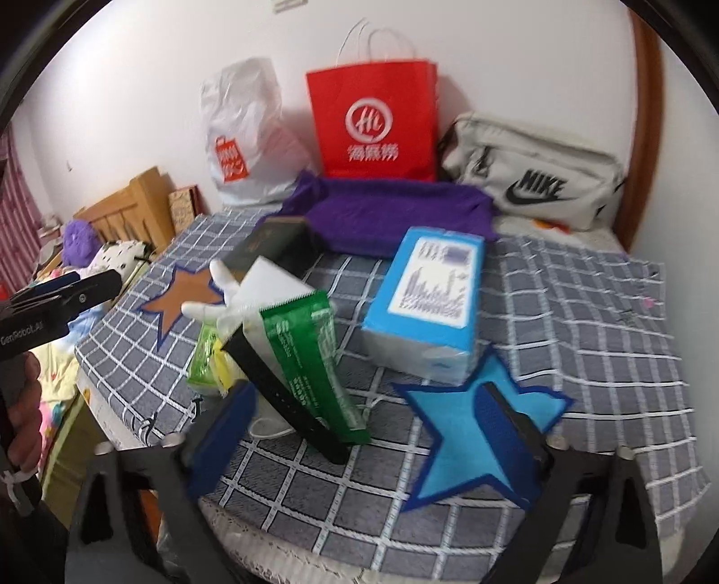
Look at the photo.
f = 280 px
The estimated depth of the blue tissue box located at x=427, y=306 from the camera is 22.5 centimeters.
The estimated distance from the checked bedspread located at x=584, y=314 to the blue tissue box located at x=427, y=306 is 21.7 centimeters.
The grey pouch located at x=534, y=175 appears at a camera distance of 37.4 centimeters.
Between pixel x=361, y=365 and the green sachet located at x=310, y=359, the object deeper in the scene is pixel x=361, y=365.
